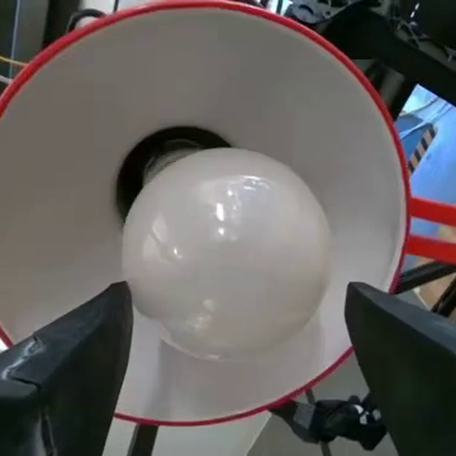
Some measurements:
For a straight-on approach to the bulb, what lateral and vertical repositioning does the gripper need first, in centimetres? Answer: 0.4 cm left; 1.7 cm up.
